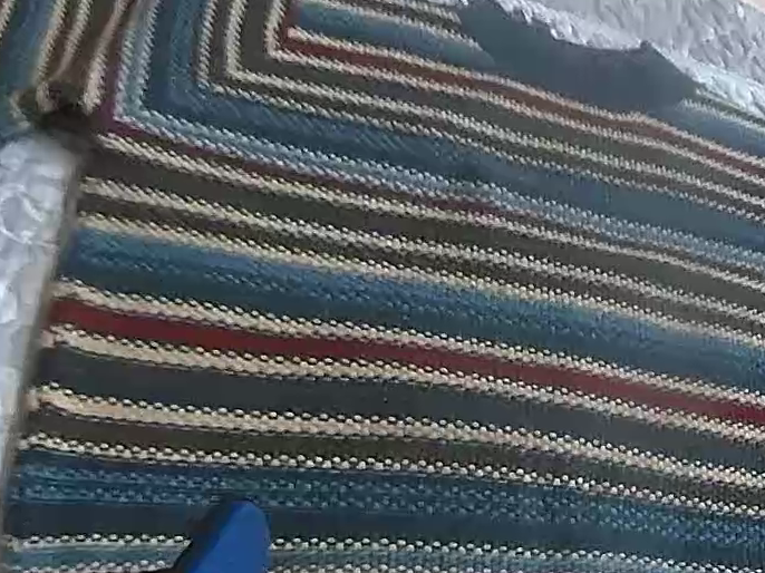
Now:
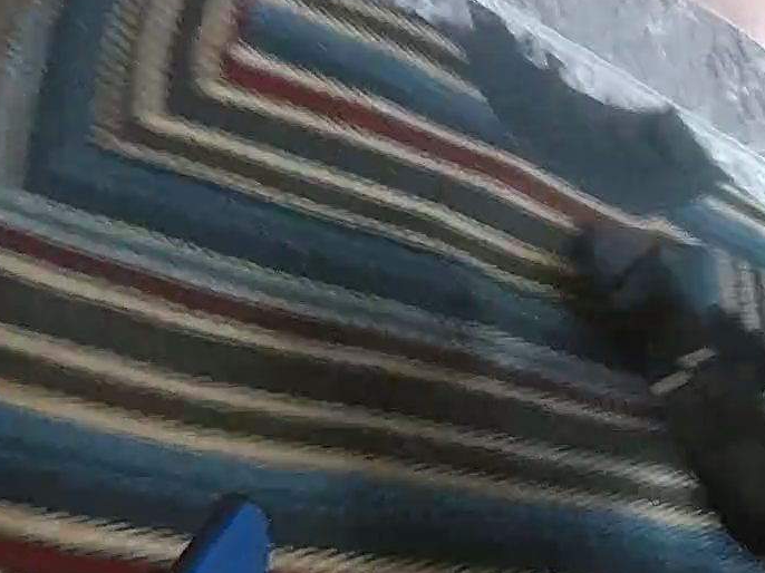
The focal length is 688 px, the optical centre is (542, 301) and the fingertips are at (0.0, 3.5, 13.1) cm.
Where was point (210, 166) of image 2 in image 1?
[280, 97]
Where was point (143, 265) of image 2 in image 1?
[240, 152]
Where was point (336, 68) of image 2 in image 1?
[364, 36]
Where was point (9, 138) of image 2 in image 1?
[134, 82]
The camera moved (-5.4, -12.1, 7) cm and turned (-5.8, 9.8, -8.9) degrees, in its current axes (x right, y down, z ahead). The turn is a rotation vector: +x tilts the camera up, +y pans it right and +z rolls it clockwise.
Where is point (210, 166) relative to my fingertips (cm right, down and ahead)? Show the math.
Match in image 1: (280, 97)
Lens distortion: too large to triangulate
Depth ~ 23.4 cm
Right of the camera ~ -12.5 cm
Down from the camera ~ -5.1 cm
Offset = (right, down, depth) - fingertips = (-12.5, -5.1, 23.4) - (0.0, 3.5, 13.1) = (-12.5, -8.6, 10.3) cm
Would closing now pinch that exact spot? no
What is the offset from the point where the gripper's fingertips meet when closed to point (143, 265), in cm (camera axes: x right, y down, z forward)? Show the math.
Match in image 1: (240, 152)
Lens distortion: too large to triangulate
Depth ~ 20.5 cm
Right of the camera ~ -13.5 cm
Down from the camera ~ -1.2 cm
Offset = (right, down, depth) - fingertips = (-13.5, -1.2, 20.5) - (0.0, 3.5, 13.1) = (-13.5, -4.7, 7.4) cm
Would closing now pinch that exact spot? no
